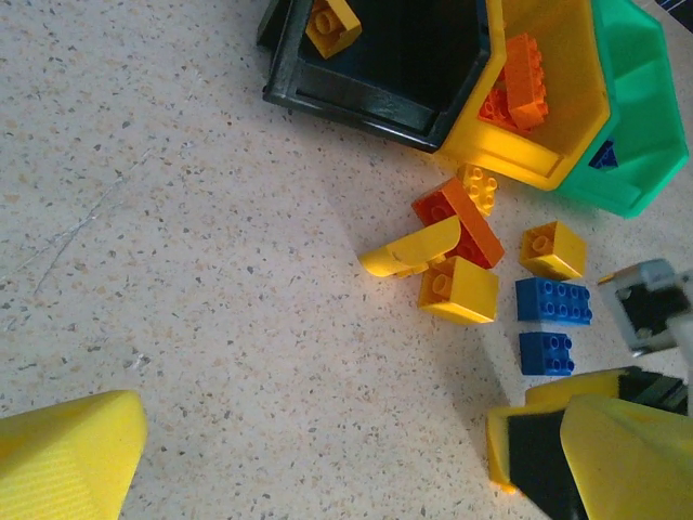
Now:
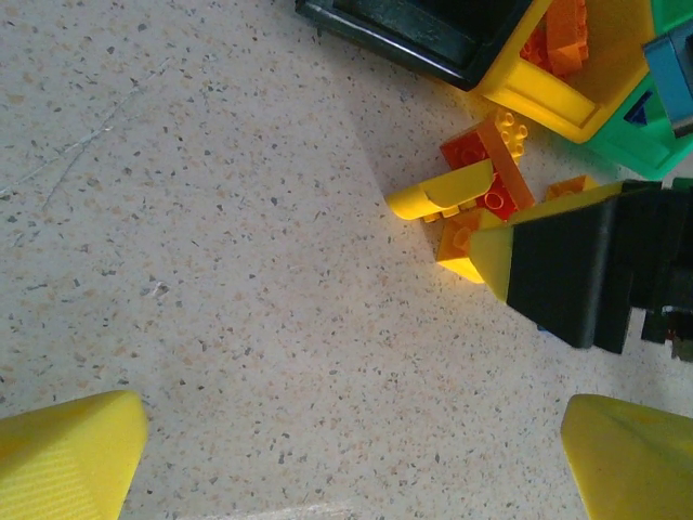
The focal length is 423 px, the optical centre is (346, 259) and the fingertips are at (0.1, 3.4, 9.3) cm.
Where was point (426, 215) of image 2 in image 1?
[399, 272]
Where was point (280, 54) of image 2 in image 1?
[253, 135]
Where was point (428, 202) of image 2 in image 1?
[396, 262]
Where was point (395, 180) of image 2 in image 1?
[368, 240]
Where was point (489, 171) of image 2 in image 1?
[457, 227]
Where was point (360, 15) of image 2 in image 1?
[321, 98]
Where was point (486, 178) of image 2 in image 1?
[454, 234]
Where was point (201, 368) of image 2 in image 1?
[182, 434]
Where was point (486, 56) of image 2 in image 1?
[445, 123]
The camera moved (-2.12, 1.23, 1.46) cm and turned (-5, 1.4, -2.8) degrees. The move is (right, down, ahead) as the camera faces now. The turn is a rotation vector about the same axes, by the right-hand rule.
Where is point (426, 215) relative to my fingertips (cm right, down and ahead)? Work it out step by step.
Match in image 1: (399, 272)
Lens distortion: small
Without the rotation = (399, 272) rotated by (5, -1.4, 2.8) degrees = (389, 237)
Parallax in x = 389 - 426 = -37 px
Pixels from centre = 389 - 346 = 43 px
Depth = (focal length · move right - pixels from centre · move ahead) / parallax = (423 · (-2.12) - 43 · 1.46) / (-37) = (-896.76 - 62.78) / (-37) = -959.54 / (-37) = 25.9 cm
Right of the camera = (x - centre x) · depth / focal length = (426 - 346) · 25.9 / 423 = 4.9 cm
Down from the camera = (y - centre y) · depth / focal length = (215 - 259) · 25.9 / 423 = -2.7 cm
From the fingertips = (right, down, depth) - fingertips = (4.9, -2.7, 25.9) - (0.1, 3.4, 9.3) = (4.8, -6.1, 16.6) cm
Between the fingers? no
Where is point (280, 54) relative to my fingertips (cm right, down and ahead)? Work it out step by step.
Match in image 1: (253, 135)
Lens distortion: small
Without the rotation = (253, 135) rotated by (5, -1.4, 2.8) degrees = (246, 88)
Parallax in x = 246 - 280 = -34 px
Pixels from centre = 246 - 346 = -100 px
Depth = (focal length · move right - pixels from centre · move ahead) / parallax = (423 · (-2.12) - (-100) · 1.46) / (-34) = (-896.76 - (-146)) / (-34) = -750.76 / (-34) = 22.1 cm
Right of the camera = (x - centre x) · depth / focal length = (280 - 346) · 22.1 / 423 = -3.4 cm
Down from the camera = (y - centre y) · depth / focal length = (54 - 259) · 22.1 / 423 = -10.7 cm
From the fingertips = (right, down, depth) - fingertips = (-3.4, -10.7, 22.1) - (0.1, 3.4, 9.3) = (-3.5, -14.1, 12.8) cm
Between the fingers? no
